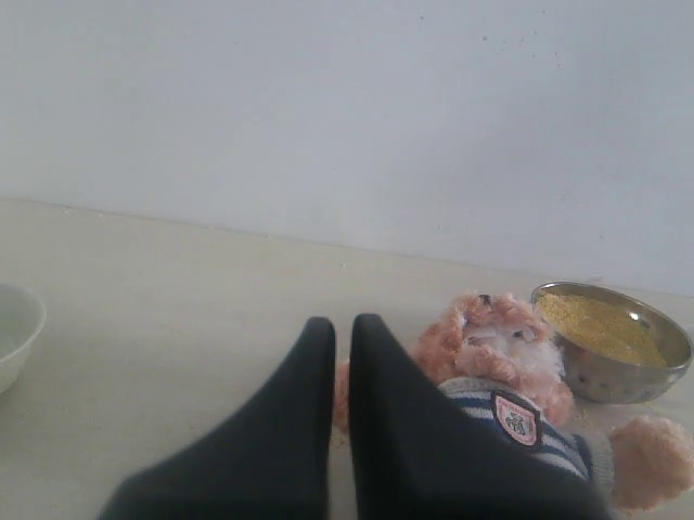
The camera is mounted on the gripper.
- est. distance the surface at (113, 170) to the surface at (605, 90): 60.4 centimetres.
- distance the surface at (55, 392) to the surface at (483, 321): 32.0 centimetres.
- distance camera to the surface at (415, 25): 59.5 centimetres.
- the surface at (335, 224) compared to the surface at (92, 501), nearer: The surface at (92, 501).
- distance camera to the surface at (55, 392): 40.0 centimetres.
